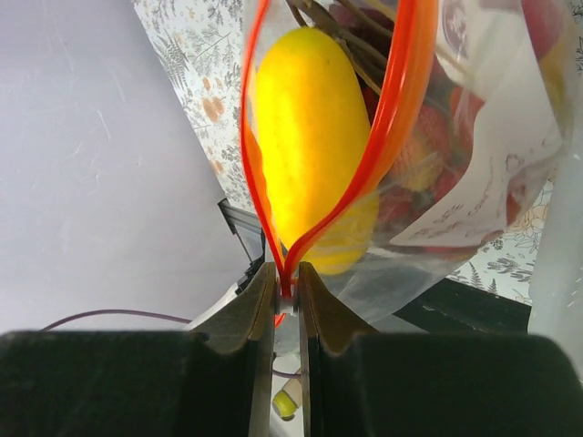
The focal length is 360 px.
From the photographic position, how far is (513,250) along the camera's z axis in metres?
0.330

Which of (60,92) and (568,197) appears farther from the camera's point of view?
(60,92)

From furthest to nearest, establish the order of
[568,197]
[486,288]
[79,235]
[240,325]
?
[79,235] → [486,288] → [568,197] → [240,325]

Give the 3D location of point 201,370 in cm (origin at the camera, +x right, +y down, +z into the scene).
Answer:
(-0.8, 1.4, 3.4)

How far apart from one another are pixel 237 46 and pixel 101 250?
0.502m

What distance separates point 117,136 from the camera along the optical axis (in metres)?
0.703

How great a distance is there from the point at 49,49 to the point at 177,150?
10.88 inches

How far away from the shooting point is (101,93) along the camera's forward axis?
26.42 inches

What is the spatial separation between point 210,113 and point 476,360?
26.25 inches

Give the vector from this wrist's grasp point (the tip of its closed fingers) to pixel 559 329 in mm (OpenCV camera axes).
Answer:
(167, 47, 70)

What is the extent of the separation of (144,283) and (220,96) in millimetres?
457

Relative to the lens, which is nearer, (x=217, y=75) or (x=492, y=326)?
(x=492, y=326)

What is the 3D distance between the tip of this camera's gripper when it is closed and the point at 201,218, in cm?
72.9

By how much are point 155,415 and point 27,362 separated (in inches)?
0.53

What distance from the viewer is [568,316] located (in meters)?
0.217

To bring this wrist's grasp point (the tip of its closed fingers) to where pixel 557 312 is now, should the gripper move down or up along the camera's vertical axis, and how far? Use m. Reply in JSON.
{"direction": "down", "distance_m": 0.034}

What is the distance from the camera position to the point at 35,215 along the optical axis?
65.0 cm

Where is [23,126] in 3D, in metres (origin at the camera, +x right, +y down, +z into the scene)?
(-0.465, -0.167, 0.612)

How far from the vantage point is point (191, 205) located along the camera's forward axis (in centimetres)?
82.4

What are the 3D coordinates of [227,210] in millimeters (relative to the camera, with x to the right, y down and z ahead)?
(-159, -29, 884)

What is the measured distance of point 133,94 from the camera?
2.308ft

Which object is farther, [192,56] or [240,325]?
[192,56]

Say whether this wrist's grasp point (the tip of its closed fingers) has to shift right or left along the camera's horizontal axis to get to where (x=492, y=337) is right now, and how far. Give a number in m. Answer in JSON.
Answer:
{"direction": "right", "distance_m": 0.020}

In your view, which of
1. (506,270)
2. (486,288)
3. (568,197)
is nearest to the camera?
(568,197)

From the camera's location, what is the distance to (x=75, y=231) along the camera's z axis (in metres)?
0.693

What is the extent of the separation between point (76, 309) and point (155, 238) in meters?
0.210

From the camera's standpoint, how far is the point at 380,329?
2.009 ft
